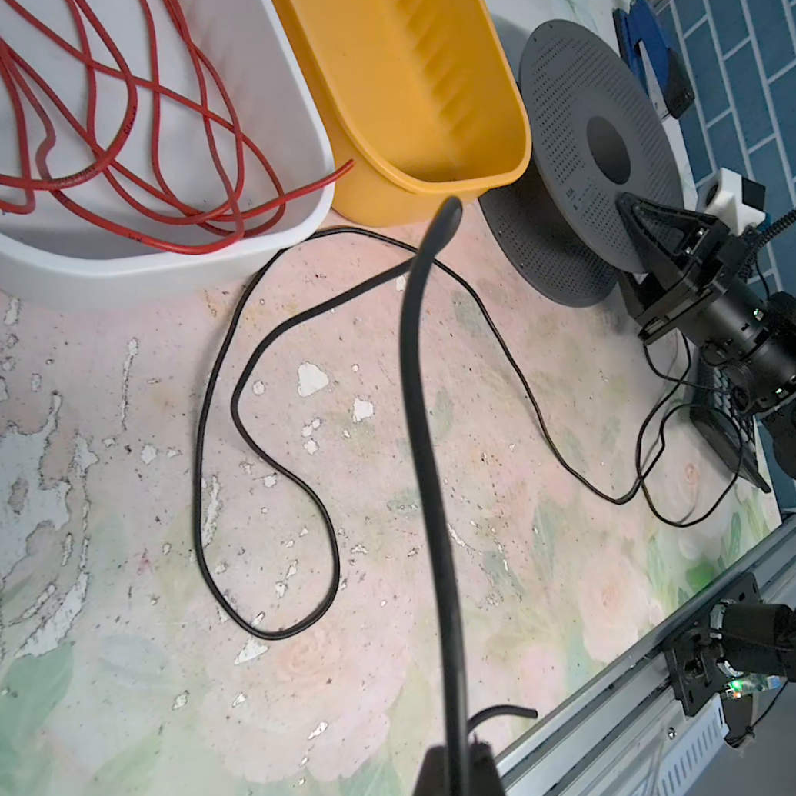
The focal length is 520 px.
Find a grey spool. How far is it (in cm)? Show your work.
Pixel: (599, 141)
Endpoints: (552, 300), (621, 60)
Apparent size = sqrt((621 - 552)**2 + (300 - 60)**2) = 250 px
Real size ~ 21.2 cm
Distance = focal length * real size / apparent size = 520 * 21.2 / 250 = 44.1 cm
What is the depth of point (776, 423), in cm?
41.7
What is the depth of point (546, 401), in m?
0.43
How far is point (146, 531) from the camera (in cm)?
24.1
